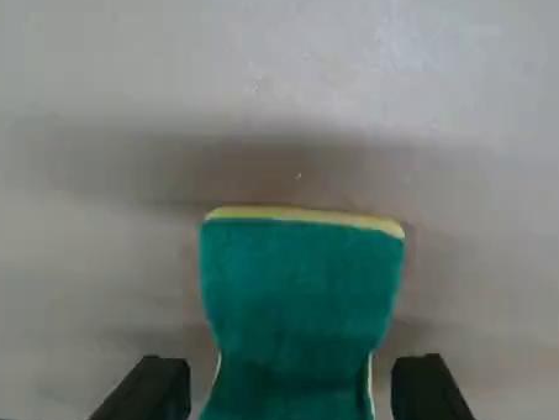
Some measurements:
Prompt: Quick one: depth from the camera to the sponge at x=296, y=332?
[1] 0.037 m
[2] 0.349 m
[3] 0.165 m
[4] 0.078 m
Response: [3]

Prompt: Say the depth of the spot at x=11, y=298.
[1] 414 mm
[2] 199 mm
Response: [2]

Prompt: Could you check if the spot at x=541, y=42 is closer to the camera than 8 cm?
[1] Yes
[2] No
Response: [2]

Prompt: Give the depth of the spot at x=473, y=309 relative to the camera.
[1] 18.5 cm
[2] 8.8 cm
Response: [1]

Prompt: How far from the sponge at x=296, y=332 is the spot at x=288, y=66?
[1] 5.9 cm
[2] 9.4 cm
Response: [2]

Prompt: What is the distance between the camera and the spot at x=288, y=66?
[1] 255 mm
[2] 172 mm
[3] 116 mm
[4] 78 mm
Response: [2]

